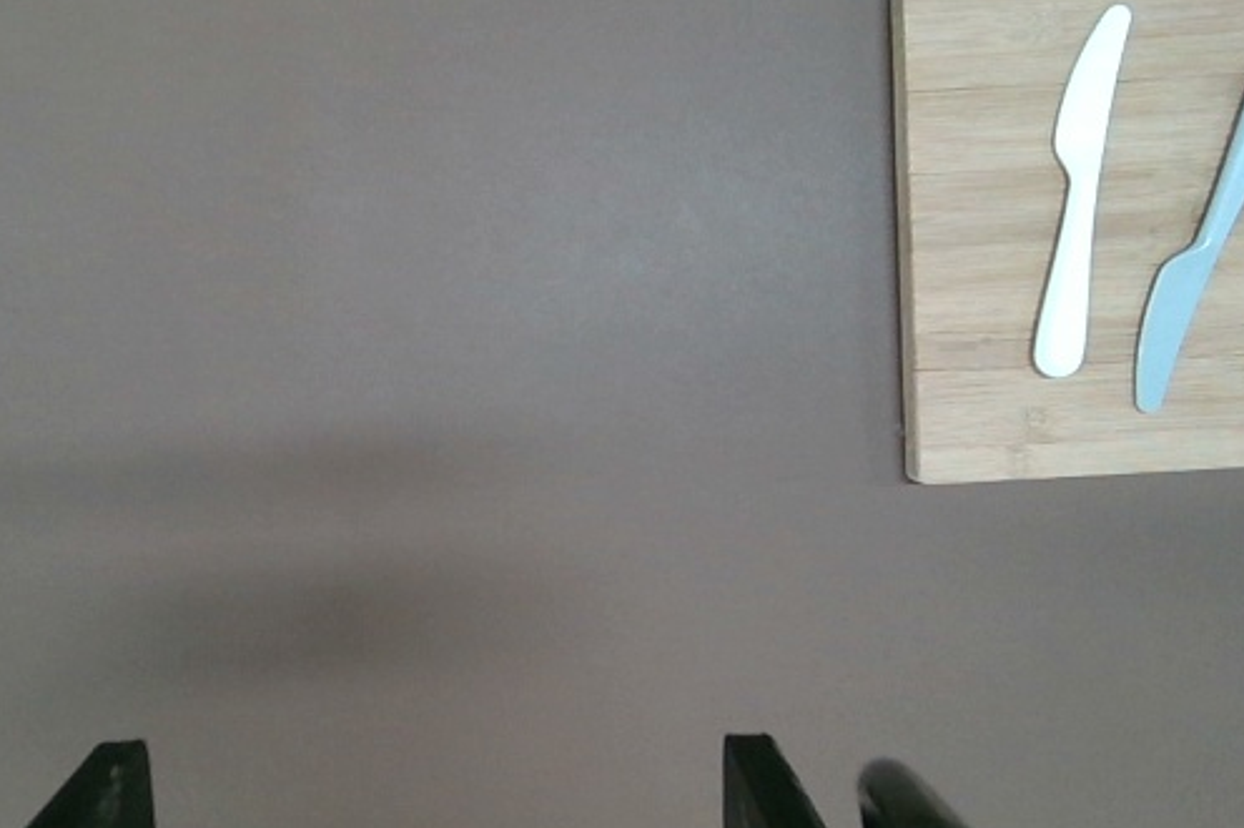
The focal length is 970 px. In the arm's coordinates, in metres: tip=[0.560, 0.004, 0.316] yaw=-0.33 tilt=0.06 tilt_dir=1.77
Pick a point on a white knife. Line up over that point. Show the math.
White knife: pixel (1087, 99)
Going straight down, the gripper lands at: (493, 479)
Error right in the picture ≈ 0.279 m
Error up in the picture ≈ 0.178 m
Picture right, in the arm's axes = (cos(yaw), sin(yaw)) = (cos(-0.33), sin(-0.33)) = (0.946, -0.324)
Picture up, in the arm's axes = (-sin(yaw), cos(yaw)) = (0.324, 0.946)
Move = error right × picture right + error up × picture up = 0.279 × (0.946, -0.324) + 0.178 × (0.324, 0.946) = (0.322, 0.078) m
Goal = tip + move = (0.560, 0.004) + (0.322, 0.078) = (0.882, 0.082) m
Length of the move = √(0.322² + 0.078²) = 0.331 m
Lined up before moving (within 0.02 m)? 0.331 ≥ 0.02, so no
